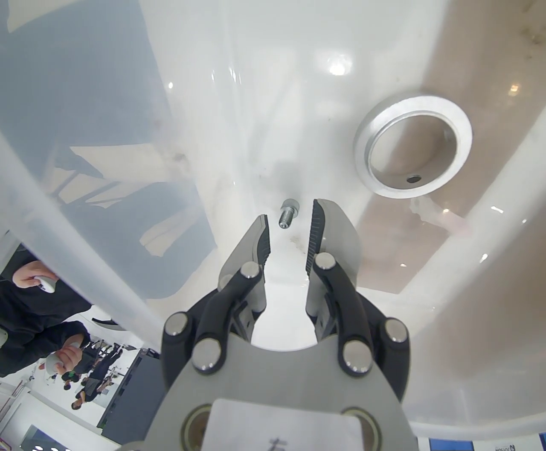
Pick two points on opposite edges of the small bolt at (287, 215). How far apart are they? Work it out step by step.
Real span: about 2.2 cm
Opposite edges: (285, 229), (292, 198)
Span in pixels = sqrt((292 - 285)^2 + (229 - 198)^2) = 32 px
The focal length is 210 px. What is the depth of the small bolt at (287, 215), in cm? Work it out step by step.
Distance from the camera = focal length * real span / span in pixels = 210 * 2.2 / 32 = 14.4 cm
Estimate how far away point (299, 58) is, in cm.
8.9
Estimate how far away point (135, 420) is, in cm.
292.7
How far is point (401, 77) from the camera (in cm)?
8.8
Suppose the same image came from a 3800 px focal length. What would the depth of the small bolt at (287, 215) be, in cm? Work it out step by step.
Distance from the camera = focal length * real span / span in pixels = 3800 * 2.2 / 32 = 261.2 cm
